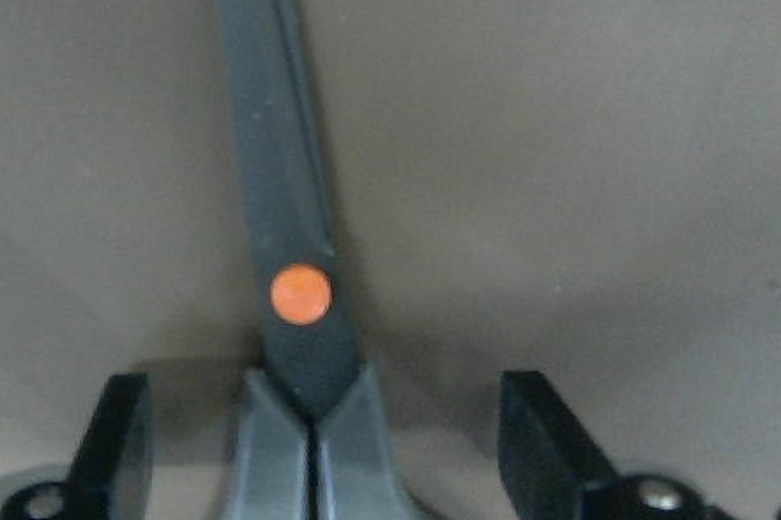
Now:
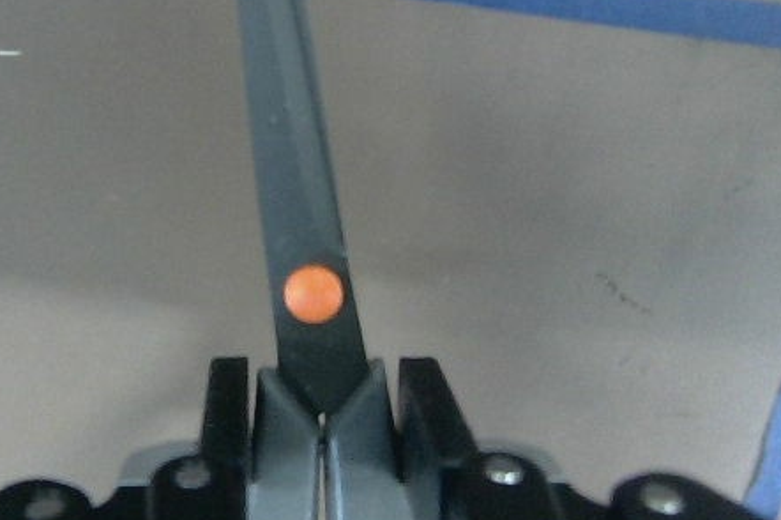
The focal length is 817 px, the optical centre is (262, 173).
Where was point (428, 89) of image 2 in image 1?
[541, 18]
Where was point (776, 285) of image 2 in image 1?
out of view
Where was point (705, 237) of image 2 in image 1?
out of view
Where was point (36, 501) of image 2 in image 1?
on the gripper
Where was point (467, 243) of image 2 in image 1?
[587, 239]
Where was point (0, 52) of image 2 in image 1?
out of view
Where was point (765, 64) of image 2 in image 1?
out of view
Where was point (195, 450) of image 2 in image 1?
on the gripper
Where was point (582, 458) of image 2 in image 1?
out of view
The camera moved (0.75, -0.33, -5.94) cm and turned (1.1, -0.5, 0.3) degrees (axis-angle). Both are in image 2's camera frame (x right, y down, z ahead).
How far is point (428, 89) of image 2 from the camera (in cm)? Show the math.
Match in image 1: (541, 18)
Lens distortion: small
Without the rotation = (541, 18) rotated by (-1.1, 0.5, -0.3) degrees = (547, 32)
Shift in x = 547 - 428 = 119 px
Pixels from centre = 547 - 262 = 285 px
Depth = (focal length · move right - pixels from centre · move ahead) / shift = (817 · 0.75 - 285 · (-5.94)) / 119 = (612.75 - (-1692.9)) / 119 = 2305.65 / 119 = 19.4 cm
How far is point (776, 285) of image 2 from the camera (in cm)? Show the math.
Match in image 1: out of view, so can't triangulate
Estimated depth ≈ 20.4 cm
